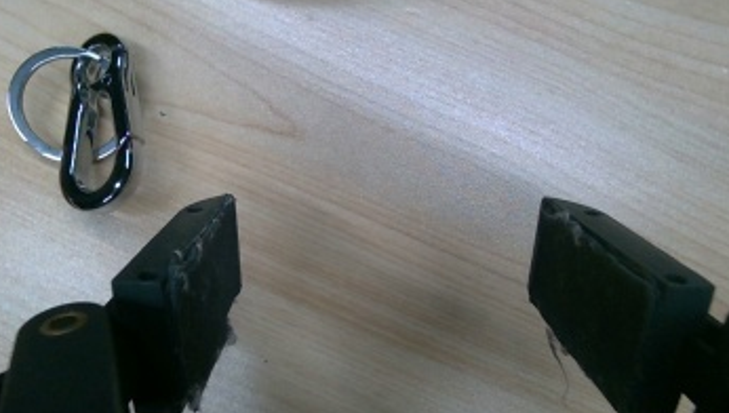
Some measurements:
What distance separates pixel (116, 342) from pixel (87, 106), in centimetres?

7.9

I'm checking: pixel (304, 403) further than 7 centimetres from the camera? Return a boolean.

True

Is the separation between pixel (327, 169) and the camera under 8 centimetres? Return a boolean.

False

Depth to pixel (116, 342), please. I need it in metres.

0.061

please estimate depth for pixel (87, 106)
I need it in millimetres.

114

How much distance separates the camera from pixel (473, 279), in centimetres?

12.4

